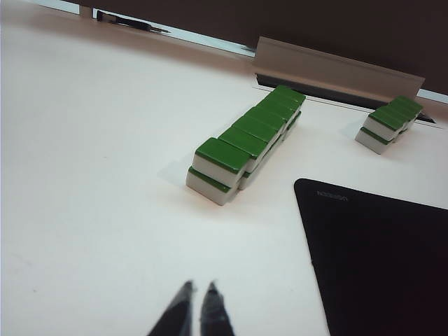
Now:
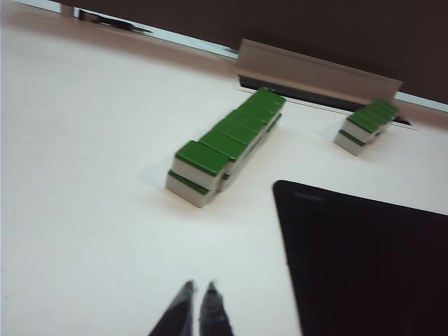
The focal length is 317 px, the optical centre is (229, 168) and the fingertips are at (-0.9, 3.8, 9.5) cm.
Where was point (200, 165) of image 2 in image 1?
[220, 163]
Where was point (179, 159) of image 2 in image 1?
[199, 156]
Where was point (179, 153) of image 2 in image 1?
[199, 150]
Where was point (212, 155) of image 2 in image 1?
[233, 152]
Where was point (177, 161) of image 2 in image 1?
[198, 158]
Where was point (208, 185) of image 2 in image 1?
[230, 182]
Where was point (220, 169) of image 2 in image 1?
[241, 167]
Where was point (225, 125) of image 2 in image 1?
[245, 122]
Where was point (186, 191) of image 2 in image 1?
[207, 188]
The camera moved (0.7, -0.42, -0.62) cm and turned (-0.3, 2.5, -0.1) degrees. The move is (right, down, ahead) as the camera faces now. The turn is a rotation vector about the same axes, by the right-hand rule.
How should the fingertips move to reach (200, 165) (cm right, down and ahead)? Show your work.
Match in image 1: (220, 163)
Lens distortion: small
Without the rotation = (220, 163) rotated by (0.3, -2.5, 0.1) degrees = (206, 161)
Disparity in x = 206 - 200 = 6 px, too small to triangulate
Depth by eye ≈ 28.0 cm
Right of the camera = (x - centre x) * depth / focal length = (200 - 229) * 28.0 / 317 = -2.6 cm
Down from the camera = (y - centre y) * depth / focal length = (165 - 168) * 28.0 / 317 = -0.3 cm
From the fingertips = (right, down, depth) - fingertips = (-2.6, -0.3, 28.0) - (-0.9, 3.8, 9.5) = (-1.7, -4.1, 18.5) cm
Between the fingers? no
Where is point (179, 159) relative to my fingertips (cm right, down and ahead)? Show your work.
Match in image 1: (199, 156)
Lens distortion: small
Without the rotation = (199, 156) rotated by (0.3, -2.5, 0.1) degrees = (185, 154)
Disparity in x = 185 - 179 = 6 px, too small to triangulate
Depth by eye ≈ 28.4 cm
Right of the camera = (x - centre x) * depth / focal length = (179 - 229) * 28.4 / 317 = -4.5 cm
Down from the camera = (y - centre y) * depth / focal length = (159 - 168) * 28.4 / 317 = -0.8 cm
From the fingertips = (right, down, depth) - fingertips = (-4.5, -0.8, 28.4) - (-0.9, 3.8, 9.5) = (-3.6, -4.6, 18.9) cm
Between the fingers? no
